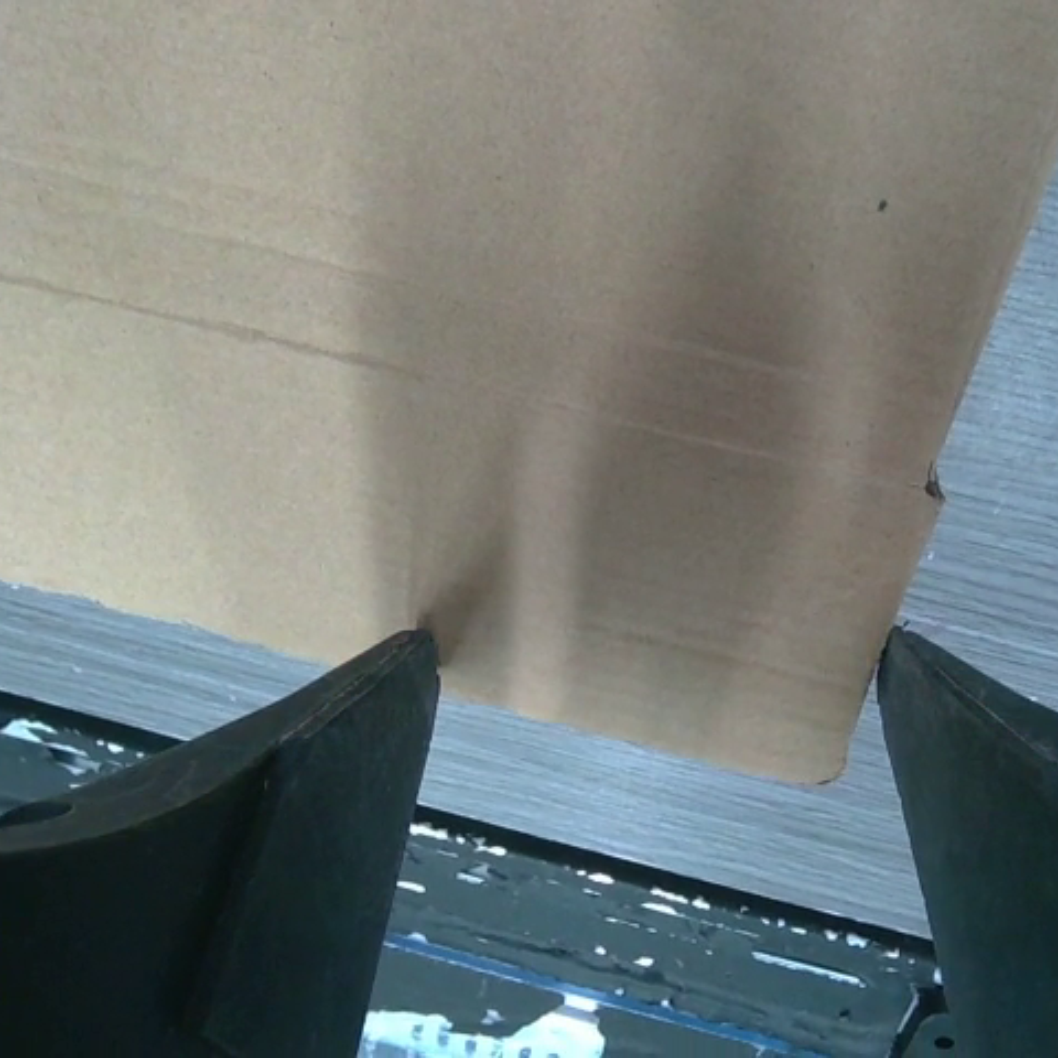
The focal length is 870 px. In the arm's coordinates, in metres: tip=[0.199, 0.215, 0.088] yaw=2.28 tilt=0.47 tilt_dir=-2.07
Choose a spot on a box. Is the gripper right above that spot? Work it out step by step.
Box: at (543, 331)
Going straight down, the gripper lands at: (647, 642)
Gap right in the picture ≈ -0.015 m
Gap up in the picture ≈ 0.053 m
Picture right, in the arm's axes = (cos(yaw), sin(yaw)) = (cos(2.28), sin(2.28)) = (-0.651, 0.759)
Picture up, in the arm's axes = (-sin(yaw), cos(yaw)) = (-0.759, -0.651)
Move = gap right × picture right + gap up × picture up = -0.015 × (-0.651, 0.759) + 0.053 × (-0.759, -0.651) = (-0.030, -0.046) m
Goal = tip + move = (0.199, 0.215) + (-0.030, -0.046) = (0.169, 0.169) m
Distance to move = √((-0.030)² + (-0.046)²) = 0.055 m
Lined up (within 0.02 m)? 0.055 ≥ 0.02, so no
